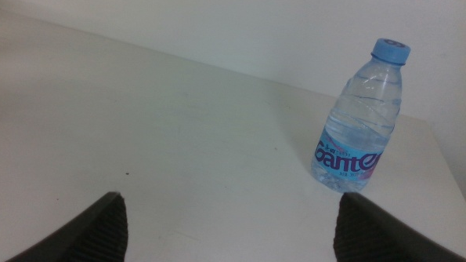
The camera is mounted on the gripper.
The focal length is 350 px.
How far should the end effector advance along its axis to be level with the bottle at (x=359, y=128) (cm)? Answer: 22.9
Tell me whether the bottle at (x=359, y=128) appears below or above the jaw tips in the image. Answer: above
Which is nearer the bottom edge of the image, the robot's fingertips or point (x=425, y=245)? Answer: point (x=425, y=245)
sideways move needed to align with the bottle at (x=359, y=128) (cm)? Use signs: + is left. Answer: -13.5
